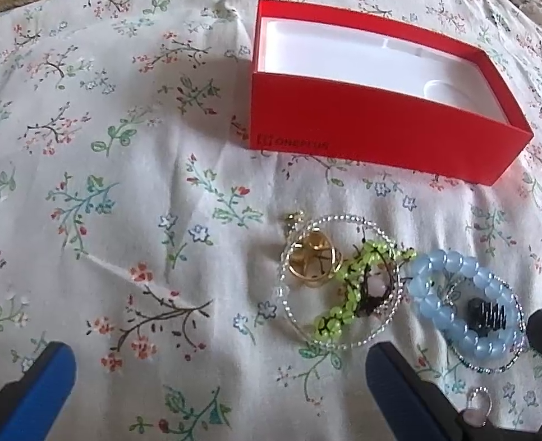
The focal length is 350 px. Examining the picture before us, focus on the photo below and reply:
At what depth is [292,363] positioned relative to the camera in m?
0.146

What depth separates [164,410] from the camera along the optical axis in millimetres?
124

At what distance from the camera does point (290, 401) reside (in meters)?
0.135

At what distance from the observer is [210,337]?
14.2cm

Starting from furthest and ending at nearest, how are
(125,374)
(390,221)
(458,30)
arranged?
(458,30)
(390,221)
(125,374)

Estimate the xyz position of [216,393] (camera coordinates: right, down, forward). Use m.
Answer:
(-0.021, 0.072, 0.130)

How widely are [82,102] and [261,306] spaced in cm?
18.8

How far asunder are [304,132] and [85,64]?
0.188 metres

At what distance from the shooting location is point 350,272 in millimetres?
159

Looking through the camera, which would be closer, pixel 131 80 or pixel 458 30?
pixel 131 80

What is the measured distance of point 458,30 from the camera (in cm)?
32.0

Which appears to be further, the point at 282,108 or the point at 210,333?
the point at 282,108

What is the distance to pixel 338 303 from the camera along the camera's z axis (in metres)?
0.162

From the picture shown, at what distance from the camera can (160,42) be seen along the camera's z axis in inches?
9.56

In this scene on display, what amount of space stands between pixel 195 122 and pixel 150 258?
0.096 metres

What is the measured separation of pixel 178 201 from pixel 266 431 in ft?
0.389

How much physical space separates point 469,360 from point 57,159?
26.8cm

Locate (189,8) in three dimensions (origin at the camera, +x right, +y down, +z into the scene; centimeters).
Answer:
(-7.2, -21.2, 28.9)

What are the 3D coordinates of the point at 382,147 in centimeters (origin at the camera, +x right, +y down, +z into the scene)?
(6.7, -4.4, 19.5)

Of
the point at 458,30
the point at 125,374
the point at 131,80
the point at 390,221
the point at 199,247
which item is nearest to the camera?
the point at 125,374

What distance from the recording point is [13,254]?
153 mm

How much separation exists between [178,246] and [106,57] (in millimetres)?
185

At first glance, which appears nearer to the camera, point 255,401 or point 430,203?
point 255,401
